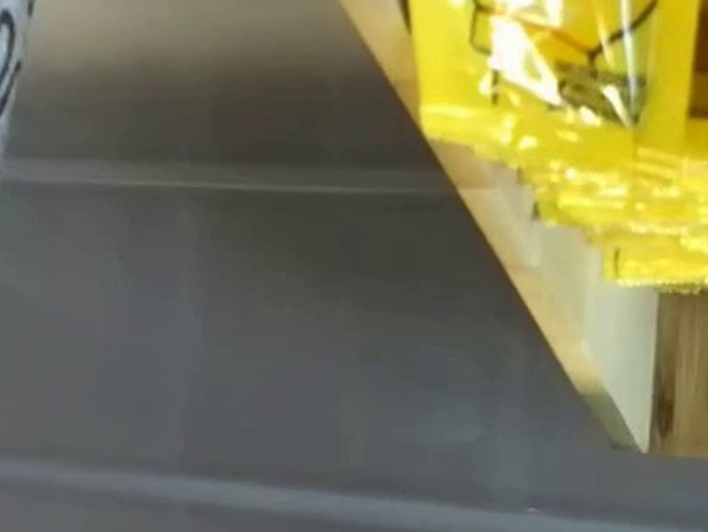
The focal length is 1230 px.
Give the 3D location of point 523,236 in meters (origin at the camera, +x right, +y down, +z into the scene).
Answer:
(0.028, -0.005, 0.208)

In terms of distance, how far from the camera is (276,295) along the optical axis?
16.17 inches

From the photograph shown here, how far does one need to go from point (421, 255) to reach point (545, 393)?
0.059 m

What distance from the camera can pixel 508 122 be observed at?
0.171 metres

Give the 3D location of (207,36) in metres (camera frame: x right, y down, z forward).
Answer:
(-0.045, -0.075, 0.433)

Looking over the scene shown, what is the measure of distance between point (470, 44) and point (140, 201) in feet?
0.934

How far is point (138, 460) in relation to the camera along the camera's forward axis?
1.410 ft

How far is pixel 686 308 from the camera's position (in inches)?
10.72

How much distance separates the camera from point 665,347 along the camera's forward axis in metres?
0.274

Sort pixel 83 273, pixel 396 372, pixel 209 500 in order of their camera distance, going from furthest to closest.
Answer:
pixel 83 273, pixel 209 500, pixel 396 372

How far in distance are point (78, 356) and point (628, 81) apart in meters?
0.317

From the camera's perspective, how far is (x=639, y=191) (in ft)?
0.634

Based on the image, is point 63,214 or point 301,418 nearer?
point 301,418

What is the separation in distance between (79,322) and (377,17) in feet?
0.968

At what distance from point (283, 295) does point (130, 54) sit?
101mm

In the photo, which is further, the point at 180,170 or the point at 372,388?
the point at 180,170

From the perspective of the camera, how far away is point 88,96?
1.487 ft

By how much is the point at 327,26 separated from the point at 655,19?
263mm

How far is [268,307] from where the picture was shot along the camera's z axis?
16.21 inches

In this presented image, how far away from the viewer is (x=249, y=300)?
16.35 inches

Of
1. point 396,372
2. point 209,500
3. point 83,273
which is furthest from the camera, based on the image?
point 83,273

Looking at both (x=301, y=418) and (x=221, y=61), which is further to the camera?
(x=221, y=61)

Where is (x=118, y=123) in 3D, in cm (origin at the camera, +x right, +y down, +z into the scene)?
(-7.5, -4.7, 44.6)
